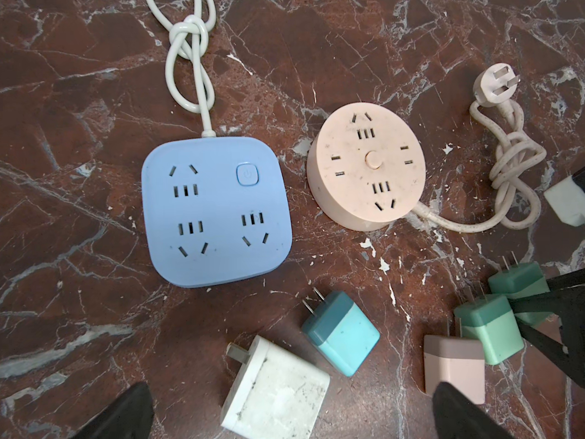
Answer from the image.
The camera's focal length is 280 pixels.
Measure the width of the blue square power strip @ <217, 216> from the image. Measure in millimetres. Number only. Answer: 98
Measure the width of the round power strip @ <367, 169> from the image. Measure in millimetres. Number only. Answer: 105
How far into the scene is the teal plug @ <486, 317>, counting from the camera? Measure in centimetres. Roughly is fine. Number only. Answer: 24
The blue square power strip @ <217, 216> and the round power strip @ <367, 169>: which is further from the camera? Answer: round power strip
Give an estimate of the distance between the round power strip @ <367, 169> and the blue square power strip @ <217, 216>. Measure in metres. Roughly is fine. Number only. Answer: 0.13
